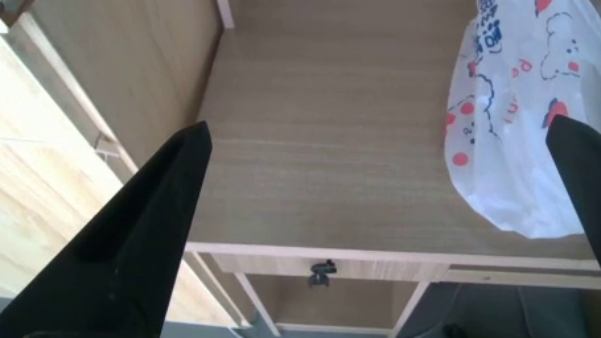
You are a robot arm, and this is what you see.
Distance of the spot at pixel <501, 120> relative to the spot at pixel <482, 157>?
A: 6.0 centimeters
B: 8.5 centimeters
C: 12.0 centimeters
D: 4.3 centimeters
D

Distance of the spot at pixel <506, 140> relative to the spot at pixel <291, 202>?
A: 23.6 centimeters
B: 2.9 centimeters
C: 5.9 centimeters
D: 11.8 centimeters
A

Give me the direct distance from the spot at pixel <205, 71> to the spot at pixel <373, 310>.
A: 67.1 centimeters
B: 16.5 centimeters
C: 33.3 centimeters
A

Give me the range from the camera to the spot at pixel <205, 71>.
A: 61.2 centimeters
B: 122.1 centimeters
C: 30.7 centimeters
D: 15.4 centimeters
A

Depth estimate for the spot at pixel <501, 120>, please.
A: 44.1 centimeters
B: 11.0 centimeters
C: 88.6 centimeters
D: 22.0 centimeters
A

Tell me: the spot at pixel <482, 157> or the spot at pixel <373, 310>, which is nearer the camera?
A: the spot at pixel <373, 310>
B: the spot at pixel <482, 157>
B

What's the distance to the spot at pixel <291, 202> from the camera position?
A: 48.9 centimeters
B: 25.3 centimeters
A

Camera distance of the spot at pixel <506, 140>?
A: 209.0 centimeters
B: 43.5 centimeters
C: 458.2 centimeters
D: 95.3 centimeters
B

